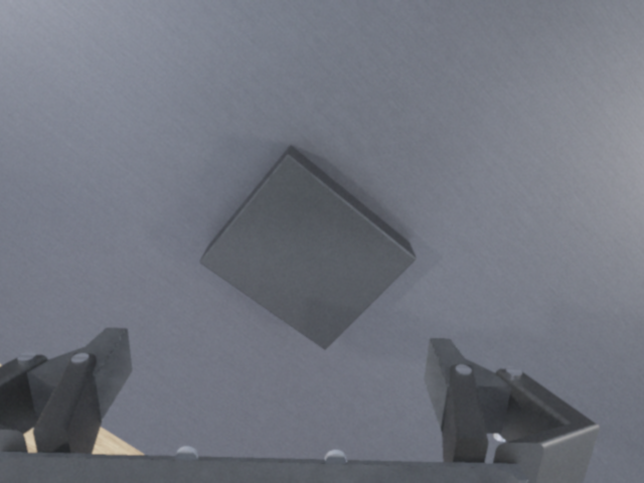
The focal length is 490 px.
With depth held fixed, what translation aligns the gripper with the box near <308, 250> in millimeters?
Answer: 8 millimeters right and 8 millimeters up.
For a student exercise: find the displacement, in the gripper frame, from the fingertips to the spot at <263, 358>.
(1) 20 millimeters right, 70 millimeters up and 100 millimeters forward
(2) 20 millimeters left, 70 millimeters up and 100 millimeters forward
(3) 20 millimeters left, 70 millimeters down and 100 millimeters forward
(4) 20 millimeters right, 70 millimeters down and 100 millimeters forward
Answer: (3)
In 3D, how far are the fingertips from the spot at <130, 114>?
(1) 96 millimeters
(2) 140 millimeters
Answer: (2)
Tell the distance of the fingers tips to the spot at <532, 220>.
(1) 79 millimeters
(2) 159 millimeters
(3) 318 millimeters
Answer: (2)
Advance the TCP 100 millimeters along its approach direction: would it remain short of the box near <308, 250>?
(1) Yes
(2) No
Answer: (2)
